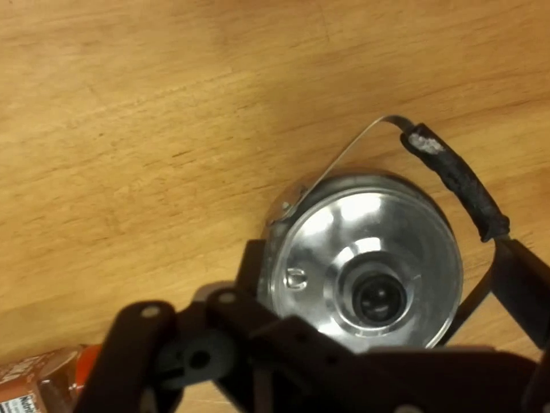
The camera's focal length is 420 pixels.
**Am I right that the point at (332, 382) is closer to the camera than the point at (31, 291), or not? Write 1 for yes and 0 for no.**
1

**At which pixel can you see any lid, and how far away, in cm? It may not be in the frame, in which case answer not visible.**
(363, 252), 20.9 cm

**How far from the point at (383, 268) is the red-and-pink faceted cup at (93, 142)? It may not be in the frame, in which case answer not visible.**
not visible

